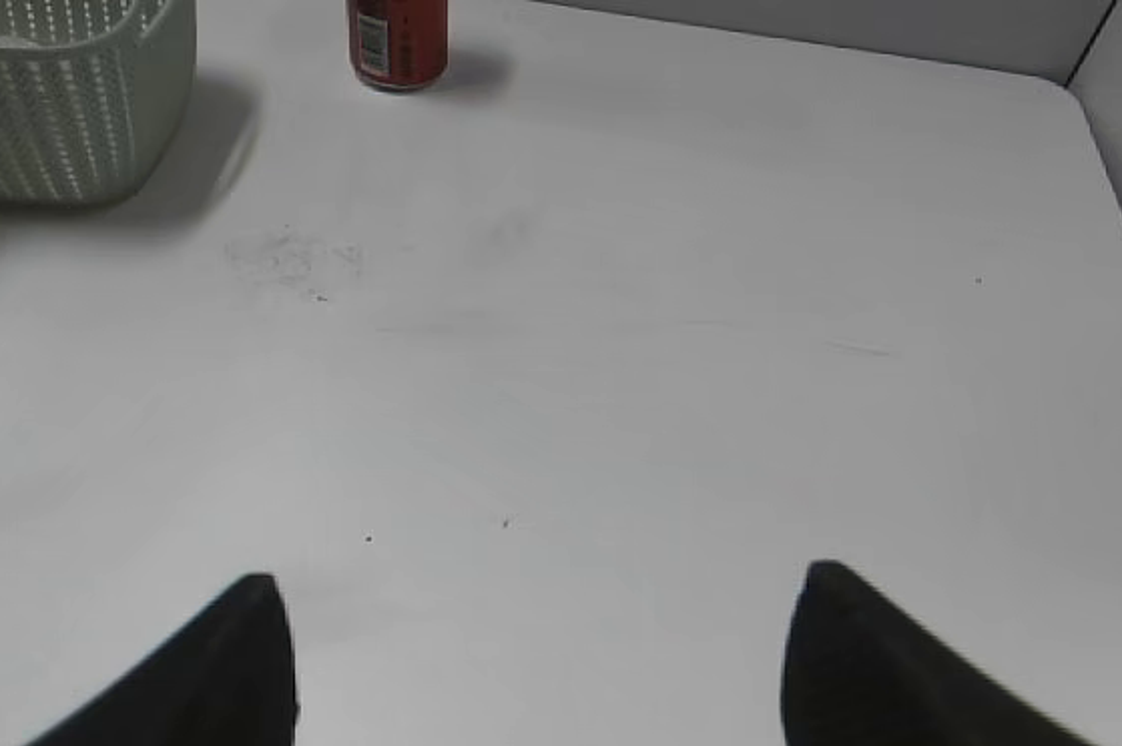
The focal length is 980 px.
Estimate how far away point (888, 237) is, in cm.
50.3
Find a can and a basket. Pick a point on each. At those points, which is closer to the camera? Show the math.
Can: at (396, 41), depth: about 52.1 cm
Basket: at (41, 103), depth: about 40.7 cm
Depths: 40.7 < 52.1
Closer: basket
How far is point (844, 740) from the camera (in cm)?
10.3
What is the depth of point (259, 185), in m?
0.488
